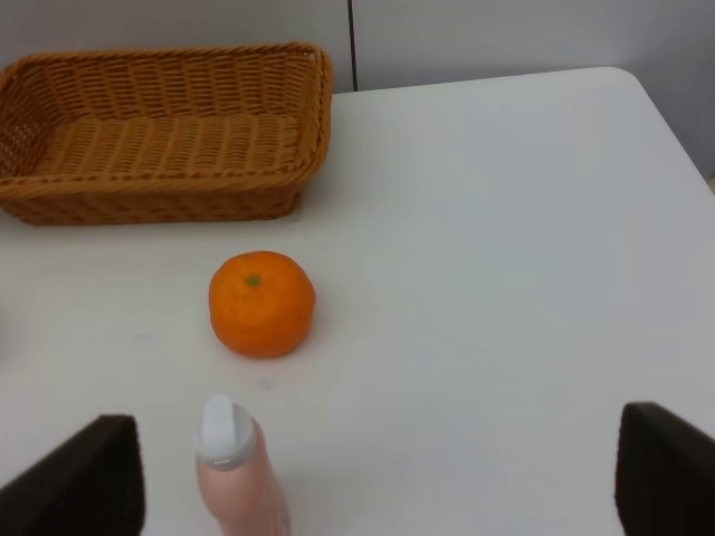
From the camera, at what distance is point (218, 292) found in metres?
0.45

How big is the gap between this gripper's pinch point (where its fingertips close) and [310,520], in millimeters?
295

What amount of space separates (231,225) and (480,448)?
274mm

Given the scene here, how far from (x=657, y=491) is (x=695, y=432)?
0.01m

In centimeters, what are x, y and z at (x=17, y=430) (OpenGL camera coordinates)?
(-22.0, -10.3, -44.3)

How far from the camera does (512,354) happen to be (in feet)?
1.50

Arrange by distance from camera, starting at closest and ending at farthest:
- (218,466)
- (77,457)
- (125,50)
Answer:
(77,457)
(218,466)
(125,50)

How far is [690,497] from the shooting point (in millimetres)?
95

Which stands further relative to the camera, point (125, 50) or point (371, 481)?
point (125, 50)

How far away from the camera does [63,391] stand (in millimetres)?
461

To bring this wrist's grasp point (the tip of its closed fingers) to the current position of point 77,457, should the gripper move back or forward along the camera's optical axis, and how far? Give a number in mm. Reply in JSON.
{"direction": "back", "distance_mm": 21}

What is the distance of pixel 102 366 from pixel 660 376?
14.75 inches

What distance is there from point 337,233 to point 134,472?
433 millimetres

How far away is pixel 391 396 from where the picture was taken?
17.34 inches

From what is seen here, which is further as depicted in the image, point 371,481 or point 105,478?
point 371,481

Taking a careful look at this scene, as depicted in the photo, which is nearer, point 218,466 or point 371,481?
point 218,466

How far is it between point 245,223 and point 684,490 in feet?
1.60

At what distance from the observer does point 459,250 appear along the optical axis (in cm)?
52.3

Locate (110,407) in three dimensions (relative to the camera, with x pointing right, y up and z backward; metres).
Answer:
(-0.163, -0.089, -0.450)

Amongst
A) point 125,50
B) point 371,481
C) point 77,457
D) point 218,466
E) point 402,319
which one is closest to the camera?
point 77,457

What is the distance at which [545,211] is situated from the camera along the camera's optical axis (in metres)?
0.54

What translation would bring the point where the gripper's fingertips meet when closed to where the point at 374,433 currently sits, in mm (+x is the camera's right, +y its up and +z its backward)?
(8, -71, -305)

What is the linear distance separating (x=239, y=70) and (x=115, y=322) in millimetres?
262

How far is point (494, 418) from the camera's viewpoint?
0.43 meters

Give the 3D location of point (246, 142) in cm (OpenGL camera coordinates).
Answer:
(-10.2, 12.1, -62.8)

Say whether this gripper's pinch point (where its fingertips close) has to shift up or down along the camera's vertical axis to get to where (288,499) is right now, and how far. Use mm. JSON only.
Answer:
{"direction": "down", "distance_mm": 104}

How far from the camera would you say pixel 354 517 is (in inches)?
15.38
